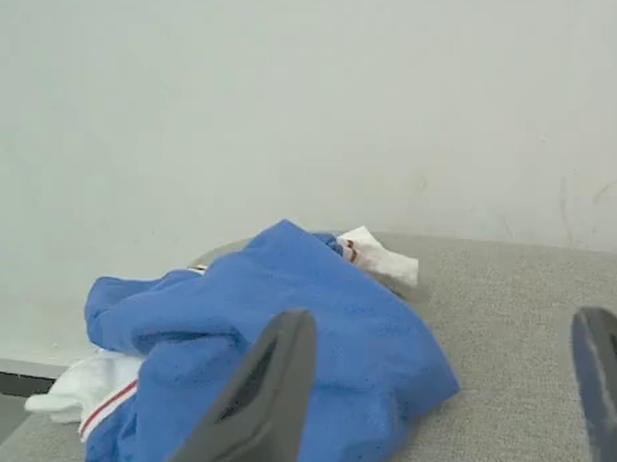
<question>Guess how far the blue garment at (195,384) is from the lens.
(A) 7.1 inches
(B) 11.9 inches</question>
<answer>B</answer>
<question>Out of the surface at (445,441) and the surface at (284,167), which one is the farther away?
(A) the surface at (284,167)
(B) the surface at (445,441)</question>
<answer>A</answer>
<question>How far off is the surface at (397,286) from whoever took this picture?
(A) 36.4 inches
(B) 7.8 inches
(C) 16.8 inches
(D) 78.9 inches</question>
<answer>C</answer>
